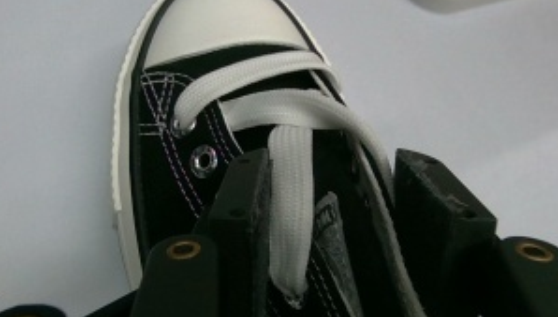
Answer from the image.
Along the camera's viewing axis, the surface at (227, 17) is 139 millimetres out.
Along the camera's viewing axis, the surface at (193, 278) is 61 millimetres out.
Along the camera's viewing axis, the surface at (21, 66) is 179 millimetres out.
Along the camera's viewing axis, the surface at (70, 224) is 151 millimetres out.
